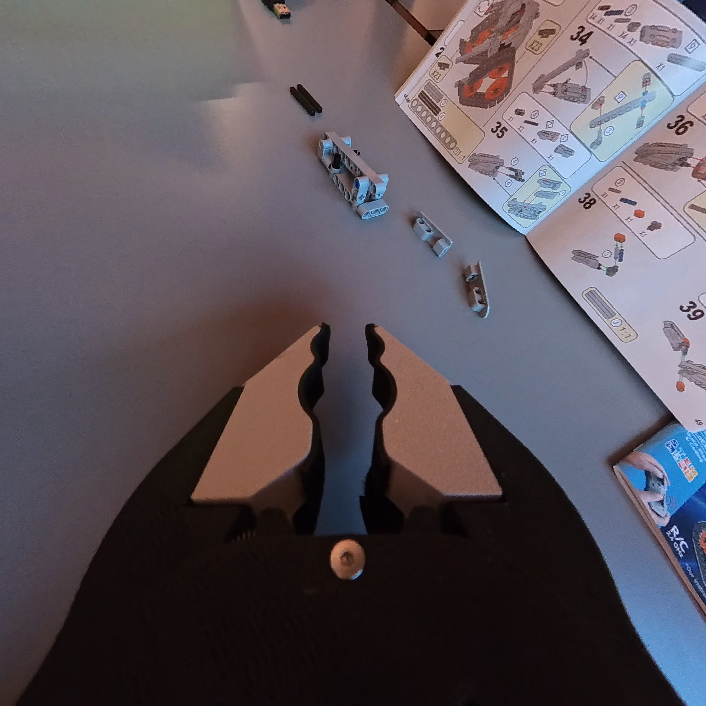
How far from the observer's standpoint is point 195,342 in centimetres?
14.9

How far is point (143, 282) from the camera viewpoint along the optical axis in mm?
154

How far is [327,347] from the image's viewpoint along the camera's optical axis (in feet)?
0.43

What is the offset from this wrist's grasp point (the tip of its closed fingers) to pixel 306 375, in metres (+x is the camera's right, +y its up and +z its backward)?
(-0.014, -0.021, 0.053)

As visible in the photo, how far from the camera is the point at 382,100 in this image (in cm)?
27.5

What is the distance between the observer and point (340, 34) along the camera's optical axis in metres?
0.30

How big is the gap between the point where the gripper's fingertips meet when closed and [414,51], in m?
0.37

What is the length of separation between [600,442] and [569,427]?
23mm

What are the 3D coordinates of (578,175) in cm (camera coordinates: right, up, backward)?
(16.1, 12.6, -21.1)

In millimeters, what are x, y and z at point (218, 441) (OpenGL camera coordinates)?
(-35, -23, -76)

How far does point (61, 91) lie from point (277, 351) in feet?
0.72

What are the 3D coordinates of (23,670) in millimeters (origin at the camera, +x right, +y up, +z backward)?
(-107, -103, -96)

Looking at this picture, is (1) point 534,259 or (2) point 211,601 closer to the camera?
(2) point 211,601

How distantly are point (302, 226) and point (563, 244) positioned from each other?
19.7cm

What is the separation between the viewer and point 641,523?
0.569 feet

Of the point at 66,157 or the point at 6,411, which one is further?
the point at 66,157

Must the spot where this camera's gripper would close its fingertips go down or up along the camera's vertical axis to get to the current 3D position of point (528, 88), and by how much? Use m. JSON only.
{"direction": "up", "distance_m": 0.173}

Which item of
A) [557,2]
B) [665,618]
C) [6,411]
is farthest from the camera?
[557,2]

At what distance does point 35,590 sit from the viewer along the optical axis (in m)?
0.10

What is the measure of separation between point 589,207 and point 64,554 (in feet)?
1.13

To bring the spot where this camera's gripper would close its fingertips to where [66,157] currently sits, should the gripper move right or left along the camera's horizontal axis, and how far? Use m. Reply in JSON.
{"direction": "left", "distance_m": 0.164}

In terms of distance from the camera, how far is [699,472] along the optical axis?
0.635 ft

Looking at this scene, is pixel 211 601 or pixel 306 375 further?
pixel 306 375

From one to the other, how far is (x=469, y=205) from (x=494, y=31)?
0.414ft

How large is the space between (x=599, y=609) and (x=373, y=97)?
0.36 metres

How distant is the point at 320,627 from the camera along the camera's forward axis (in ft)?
0.14

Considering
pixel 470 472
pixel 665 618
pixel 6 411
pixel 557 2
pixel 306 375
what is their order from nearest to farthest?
pixel 470 472 < pixel 306 375 < pixel 6 411 < pixel 665 618 < pixel 557 2
